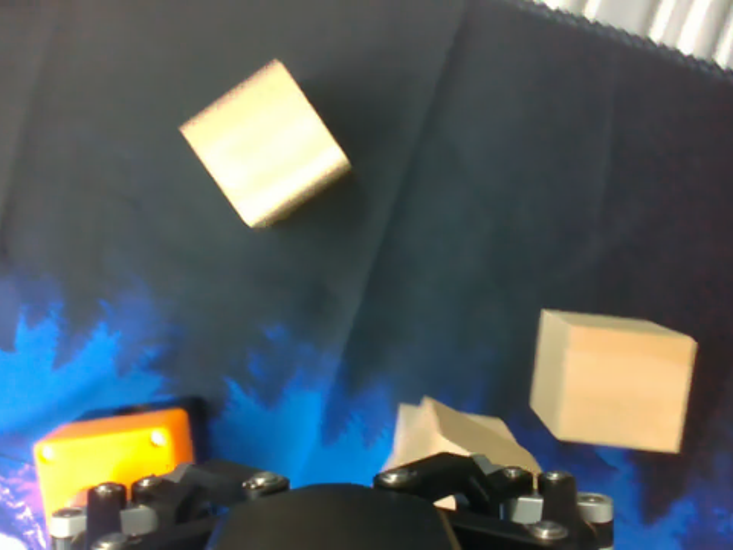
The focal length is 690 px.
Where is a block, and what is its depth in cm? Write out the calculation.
Position in the image: (611, 376)
Opposite edges: (535, 372), (688, 391)
Size in pixels = sqrt((688 - 535)^2 + (391 - 372)^2) = 154 px
Real size: about 7.9 cm
Depth = focal length * real size / size in pixels = 690 * 7.9 / 154 = 35.4 cm
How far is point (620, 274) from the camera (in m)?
0.400
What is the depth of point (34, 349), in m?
0.417
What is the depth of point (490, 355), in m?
0.407
